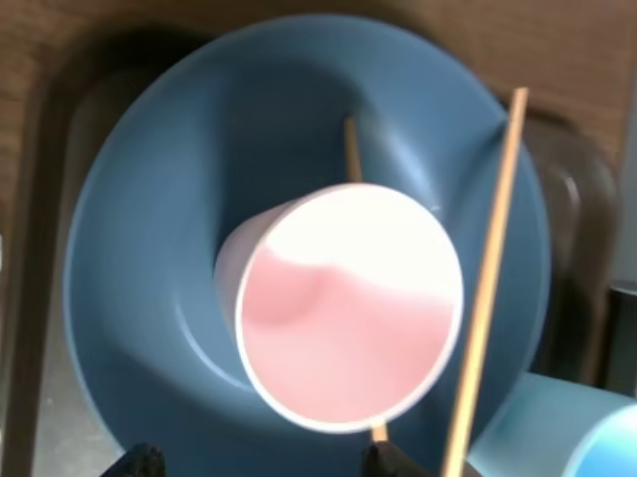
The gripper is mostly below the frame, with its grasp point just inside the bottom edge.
<question>Does the extended centerline of the gripper come within 23 mm of the light blue bowl at (x=225, y=143)? Format: JSON</question>
<answer>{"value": false}</answer>
<question>The distance from the gripper fingertips to the light blue cup at (x=598, y=468) is what, in mm? Format: JSON</question>
<answer>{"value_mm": 233}</answer>
<question>How far does the light blue bowl at (x=225, y=143) lie from the point of view of this shot, in mm? Format: JSON</question>
<answer>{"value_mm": 217}</answer>
